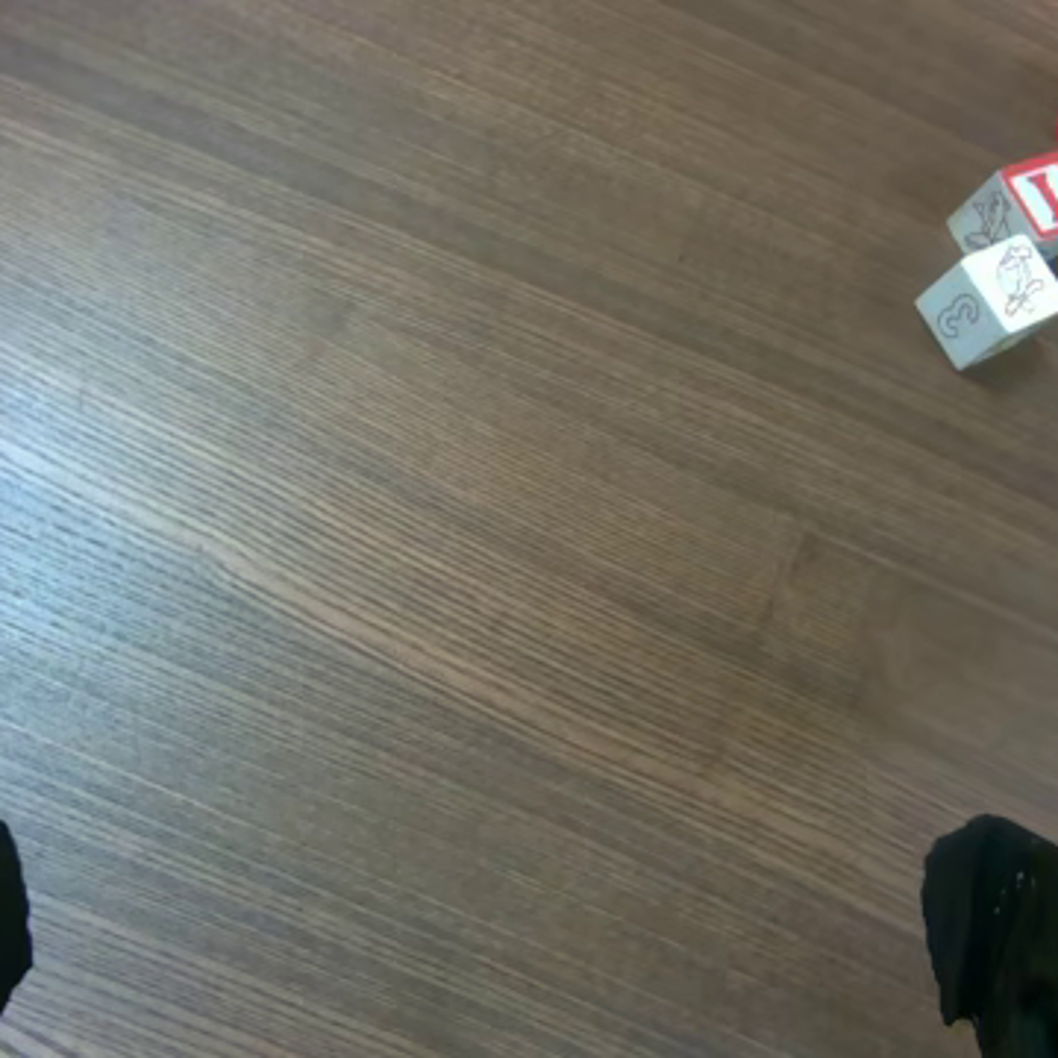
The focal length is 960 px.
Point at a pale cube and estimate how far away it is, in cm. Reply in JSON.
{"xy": [997, 295], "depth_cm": 31.3}
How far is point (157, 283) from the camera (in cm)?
29.7
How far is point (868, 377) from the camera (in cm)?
32.9
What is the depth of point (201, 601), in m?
0.27
